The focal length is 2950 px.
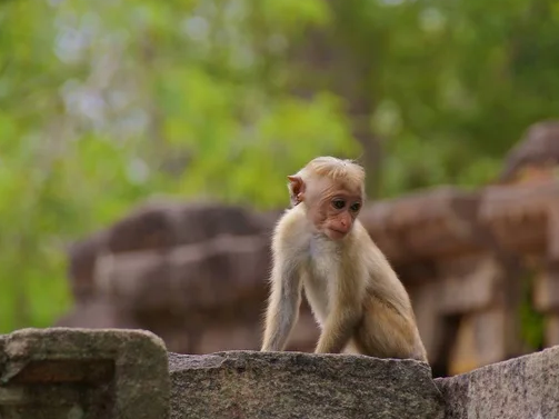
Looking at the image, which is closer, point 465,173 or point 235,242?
point 235,242

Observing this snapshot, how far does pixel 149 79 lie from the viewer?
140 feet

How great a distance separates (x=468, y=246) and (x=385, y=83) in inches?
777

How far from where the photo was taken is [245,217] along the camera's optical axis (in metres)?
36.3

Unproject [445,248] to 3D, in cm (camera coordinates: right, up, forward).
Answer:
(175, -41, 3122)

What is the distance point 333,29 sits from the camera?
5028cm

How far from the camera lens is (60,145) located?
41833mm

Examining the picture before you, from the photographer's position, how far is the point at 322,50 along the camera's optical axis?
51466 mm

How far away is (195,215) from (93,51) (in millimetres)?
7901

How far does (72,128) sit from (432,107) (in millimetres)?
9709

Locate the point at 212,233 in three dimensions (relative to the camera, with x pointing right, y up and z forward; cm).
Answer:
(-82, -30, 3647)

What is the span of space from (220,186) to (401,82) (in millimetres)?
5094

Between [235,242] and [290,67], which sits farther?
[290,67]

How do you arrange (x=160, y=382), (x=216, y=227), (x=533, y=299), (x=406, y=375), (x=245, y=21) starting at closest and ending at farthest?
(x=160, y=382)
(x=406, y=375)
(x=533, y=299)
(x=216, y=227)
(x=245, y=21)

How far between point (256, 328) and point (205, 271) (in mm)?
1308

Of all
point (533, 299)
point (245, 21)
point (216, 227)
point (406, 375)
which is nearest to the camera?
point (406, 375)

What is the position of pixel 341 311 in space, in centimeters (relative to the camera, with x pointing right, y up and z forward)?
(27, -45, 1284)

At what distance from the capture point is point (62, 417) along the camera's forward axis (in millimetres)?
7851

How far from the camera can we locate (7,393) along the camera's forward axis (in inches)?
303

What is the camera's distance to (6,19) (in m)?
25.7

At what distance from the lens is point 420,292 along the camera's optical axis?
32.7 m

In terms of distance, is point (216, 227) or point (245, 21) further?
point (245, 21)

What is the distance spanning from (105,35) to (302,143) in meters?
3.75
